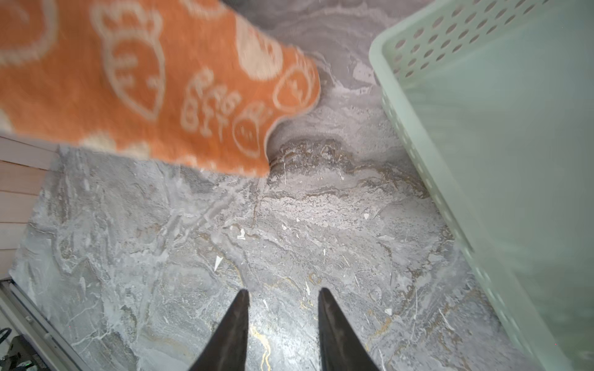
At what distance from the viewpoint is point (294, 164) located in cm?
26.4

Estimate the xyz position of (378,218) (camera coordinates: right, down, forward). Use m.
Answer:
(0.100, 0.036, 0.217)

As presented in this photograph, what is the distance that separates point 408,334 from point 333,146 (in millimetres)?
189

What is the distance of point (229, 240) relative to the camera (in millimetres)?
278

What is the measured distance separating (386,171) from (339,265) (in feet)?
0.351

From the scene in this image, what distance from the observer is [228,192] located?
293 millimetres

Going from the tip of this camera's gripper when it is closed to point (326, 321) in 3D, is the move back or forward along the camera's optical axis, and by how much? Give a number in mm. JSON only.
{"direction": "back", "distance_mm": 22}

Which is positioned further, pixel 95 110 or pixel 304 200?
pixel 304 200

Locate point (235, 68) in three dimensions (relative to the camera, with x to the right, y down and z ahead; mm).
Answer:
(-41, -92, 180)

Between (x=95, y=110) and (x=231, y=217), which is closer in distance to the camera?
(x=95, y=110)

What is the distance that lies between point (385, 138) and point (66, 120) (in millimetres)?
255

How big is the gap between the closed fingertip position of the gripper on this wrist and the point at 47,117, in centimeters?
13.7

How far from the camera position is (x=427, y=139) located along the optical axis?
14.1 cm

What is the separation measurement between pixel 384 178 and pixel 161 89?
0.216 m

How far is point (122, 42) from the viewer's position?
121mm

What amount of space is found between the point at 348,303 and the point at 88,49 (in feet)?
0.880

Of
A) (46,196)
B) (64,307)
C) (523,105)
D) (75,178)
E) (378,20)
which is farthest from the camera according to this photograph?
(46,196)

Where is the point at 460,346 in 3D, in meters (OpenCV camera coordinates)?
(0.150, 0.130, 0.175)

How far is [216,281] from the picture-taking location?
0.273 m

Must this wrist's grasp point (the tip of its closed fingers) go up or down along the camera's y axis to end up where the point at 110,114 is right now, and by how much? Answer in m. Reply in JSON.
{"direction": "up", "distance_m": 0.087}

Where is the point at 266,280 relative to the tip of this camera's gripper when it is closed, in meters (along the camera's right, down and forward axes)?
(-0.019, 0.060, 0.154)

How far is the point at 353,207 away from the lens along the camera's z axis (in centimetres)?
22.8

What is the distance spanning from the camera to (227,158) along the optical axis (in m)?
0.195

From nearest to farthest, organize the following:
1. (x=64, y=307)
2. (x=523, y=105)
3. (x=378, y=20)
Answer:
(x=523, y=105) < (x=378, y=20) < (x=64, y=307)

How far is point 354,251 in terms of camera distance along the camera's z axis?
0.720 feet

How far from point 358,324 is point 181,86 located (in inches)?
10.09
